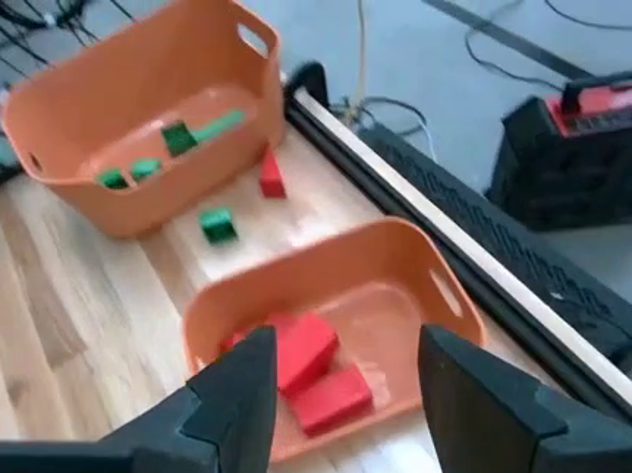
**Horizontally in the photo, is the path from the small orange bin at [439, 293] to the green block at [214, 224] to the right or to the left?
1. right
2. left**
2

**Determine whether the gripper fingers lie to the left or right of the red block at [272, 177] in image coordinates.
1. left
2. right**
2

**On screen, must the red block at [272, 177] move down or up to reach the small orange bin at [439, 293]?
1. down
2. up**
1

